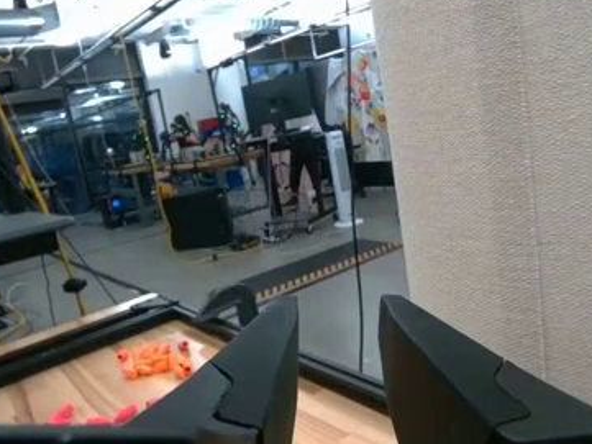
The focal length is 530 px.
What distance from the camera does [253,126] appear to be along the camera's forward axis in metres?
4.662

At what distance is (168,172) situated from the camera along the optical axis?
4.730 m

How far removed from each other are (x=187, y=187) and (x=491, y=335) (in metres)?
4.682

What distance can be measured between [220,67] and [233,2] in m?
0.574

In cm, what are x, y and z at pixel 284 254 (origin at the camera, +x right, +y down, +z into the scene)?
(-8.8, 25.0, 408.6)

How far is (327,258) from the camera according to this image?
3791 mm

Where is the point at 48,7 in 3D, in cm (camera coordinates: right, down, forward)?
(-204.2, -177.2, 436.8)

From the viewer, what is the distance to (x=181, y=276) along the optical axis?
3894 millimetres

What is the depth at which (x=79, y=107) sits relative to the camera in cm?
455.2

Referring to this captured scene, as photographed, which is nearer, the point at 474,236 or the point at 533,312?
the point at 533,312

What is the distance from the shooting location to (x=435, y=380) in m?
0.076

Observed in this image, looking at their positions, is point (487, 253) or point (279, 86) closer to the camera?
point (487, 253)

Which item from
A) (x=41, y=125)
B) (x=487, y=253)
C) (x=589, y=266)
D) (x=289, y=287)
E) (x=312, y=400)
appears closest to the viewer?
(x=589, y=266)

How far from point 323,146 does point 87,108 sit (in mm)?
2062

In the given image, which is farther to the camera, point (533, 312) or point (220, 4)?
point (220, 4)

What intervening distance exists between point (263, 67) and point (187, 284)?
2.132 meters

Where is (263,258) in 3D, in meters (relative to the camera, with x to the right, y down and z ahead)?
(-0.250, 0.274, 4.075)

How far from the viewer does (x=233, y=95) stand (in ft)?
15.581

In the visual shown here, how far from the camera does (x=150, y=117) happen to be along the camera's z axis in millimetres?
4652

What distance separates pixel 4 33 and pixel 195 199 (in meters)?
2.054

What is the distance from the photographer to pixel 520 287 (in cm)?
15.6

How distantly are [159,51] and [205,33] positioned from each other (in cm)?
42.6

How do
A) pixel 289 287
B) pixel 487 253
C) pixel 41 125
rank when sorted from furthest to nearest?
pixel 41 125 > pixel 289 287 > pixel 487 253
